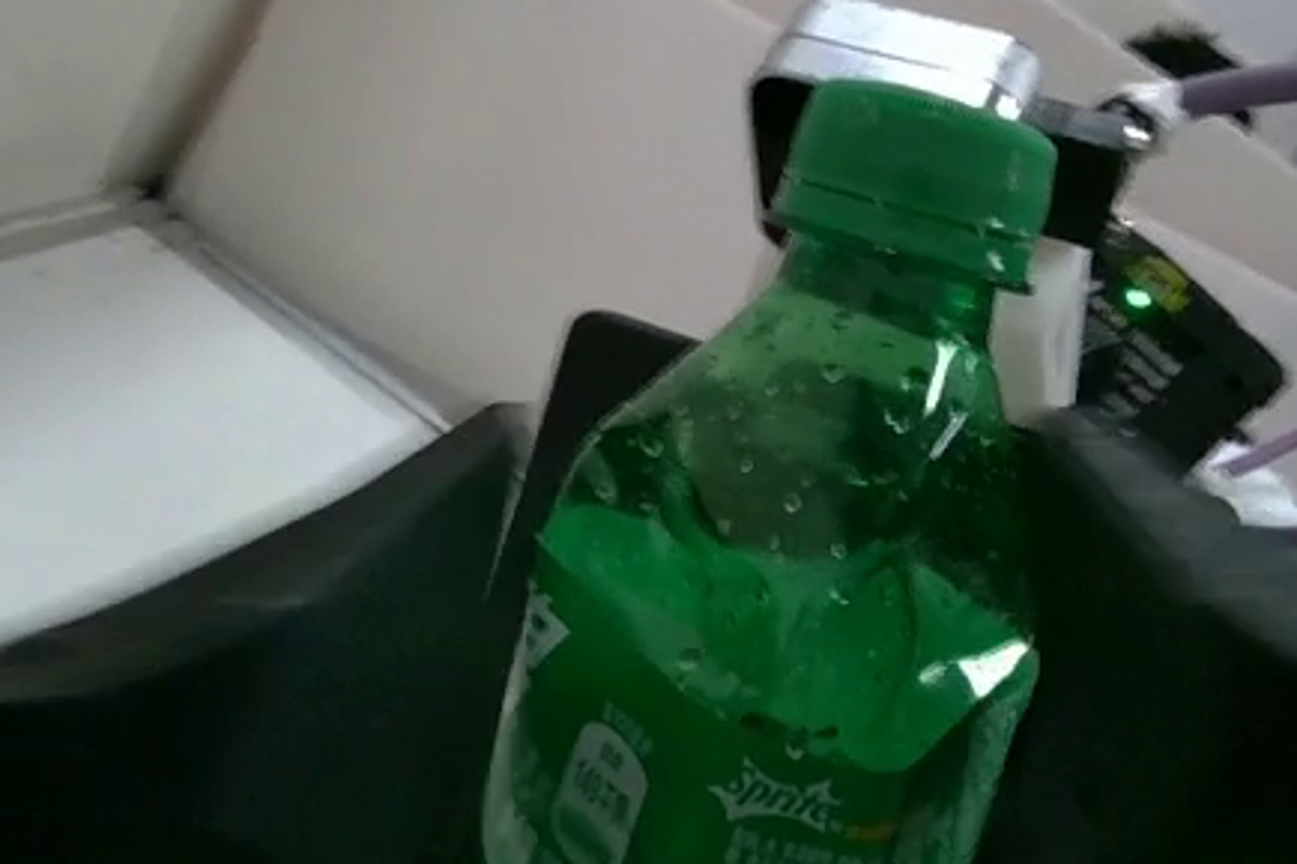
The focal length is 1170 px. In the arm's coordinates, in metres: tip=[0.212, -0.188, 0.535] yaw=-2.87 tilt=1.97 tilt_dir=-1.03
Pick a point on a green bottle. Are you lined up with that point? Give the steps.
Green bottle: at (775, 671)
Where the gripper would land if it went straight down: (775, 425)
Error right in the image ≈ 0.002 m
Error up in the image ≈ -0.043 m
Image right, in the arm's axes = (cos(yaw), sin(yaw)) = (cos(-2.87), sin(-2.87)) = (-0.963, -0.268)
Image up, in the arm's axes = (-sin(yaw), cos(yaw)) = (0.268, -0.963)
Move = error right * image right + error up * image up = 0.002 * (-0.963, -0.268) + (-0.043) * (0.268, -0.963) = (-0.013, 0.041) m
Target = tip + move = (0.212, -0.188) + (-0.013, 0.041) = (0.199, -0.147) m
Distance to move = sqrt((-0.013)^2 + 0.041^2) = 0.043 m
Lined up (within 0.02 m)? 0.043 >= 0.02, so no
